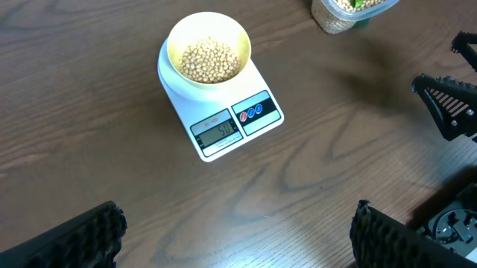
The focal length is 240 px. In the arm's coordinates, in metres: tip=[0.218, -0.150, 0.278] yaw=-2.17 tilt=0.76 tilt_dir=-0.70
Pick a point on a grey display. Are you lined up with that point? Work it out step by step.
Grey display: pixel (217, 132)
Going straight down, the gripper lands at: (219, 211)
Offset right in the picture ≈ -0.009 m
Offset up in the picture ≈ 0.118 m
Picture right, in the arm's axes = (cos(yaw), sin(yaw)) = (cos(-2.17), sin(-2.17)) = (-0.564, -0.826)
Picture up, in the arm's axes = (-sin(yaw), cos(yaw)) = (0.826, -0.564)
Move = offset right × picture right + offset up × picture up = -0.009 × (-0.564, -0.826) + 0.118 × (0.826, -0.564) = (0.103, -0.059) m
Target = tip + move = (0.218, -0.150) + (0.103, -0.059) = (0.321, -0.209) m
Length of the move = √(0.103² + (-0.059)²) = 0.119 m
Lined up (within 0.02 m)? 0.119 ≥ 0.02, so no
